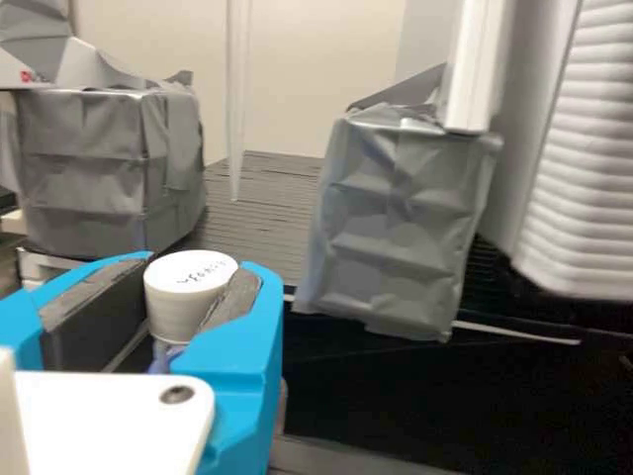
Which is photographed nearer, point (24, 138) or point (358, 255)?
point (358, 255)

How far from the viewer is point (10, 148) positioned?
291mm

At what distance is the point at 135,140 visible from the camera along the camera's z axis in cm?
27.4

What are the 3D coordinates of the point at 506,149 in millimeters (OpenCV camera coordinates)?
(115, -53, 263)

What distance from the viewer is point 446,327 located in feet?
0.837

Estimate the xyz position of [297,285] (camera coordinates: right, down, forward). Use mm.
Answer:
(-13, 33, 295)

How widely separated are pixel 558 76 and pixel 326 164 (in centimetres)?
12.2

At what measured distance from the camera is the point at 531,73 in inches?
9.52

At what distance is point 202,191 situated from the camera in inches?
14.71

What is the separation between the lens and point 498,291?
0.312 m

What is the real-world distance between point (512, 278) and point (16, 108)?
32.9cm

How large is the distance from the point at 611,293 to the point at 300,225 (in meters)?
0.264

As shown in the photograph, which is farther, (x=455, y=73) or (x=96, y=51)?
(x=96, y=51)

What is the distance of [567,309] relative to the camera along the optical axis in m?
0.291

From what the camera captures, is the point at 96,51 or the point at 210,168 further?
the point at 210,168

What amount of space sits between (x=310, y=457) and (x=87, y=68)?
0.298 m

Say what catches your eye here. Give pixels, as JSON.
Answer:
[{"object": "white screw cap", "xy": [189, 280]}]

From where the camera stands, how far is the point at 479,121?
205 millimetres
